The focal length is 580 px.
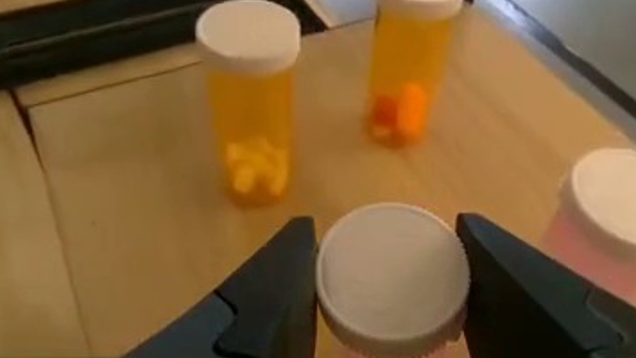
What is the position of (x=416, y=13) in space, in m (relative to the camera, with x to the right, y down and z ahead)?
(0.029, -0.049, 0.167)

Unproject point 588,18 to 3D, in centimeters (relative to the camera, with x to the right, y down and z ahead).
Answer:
(100.1, -59.3, 207.3)

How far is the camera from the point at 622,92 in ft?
5.926

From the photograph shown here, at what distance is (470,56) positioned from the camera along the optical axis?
24.5 cm

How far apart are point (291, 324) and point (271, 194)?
112 mm

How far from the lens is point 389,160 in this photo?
0.665 feet

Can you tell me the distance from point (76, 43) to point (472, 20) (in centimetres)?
33.0

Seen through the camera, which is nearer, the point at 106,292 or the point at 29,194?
the point at 106,292

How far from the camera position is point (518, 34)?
1988 millimetres

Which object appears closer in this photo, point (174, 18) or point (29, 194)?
point (29, 194)

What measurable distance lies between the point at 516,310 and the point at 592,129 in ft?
0.548

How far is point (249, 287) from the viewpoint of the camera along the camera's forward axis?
0.077 m

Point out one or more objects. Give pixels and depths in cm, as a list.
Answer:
- shelf (126, 221): 18.3 cm
- white-capped pink pill bottle (389, 328): 8.9 cm

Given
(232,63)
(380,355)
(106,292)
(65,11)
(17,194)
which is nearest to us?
(380,355)

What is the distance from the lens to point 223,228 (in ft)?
0.598

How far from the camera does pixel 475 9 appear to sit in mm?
267

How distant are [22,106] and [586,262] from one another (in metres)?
0.417

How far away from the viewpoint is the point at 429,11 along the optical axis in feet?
0.546
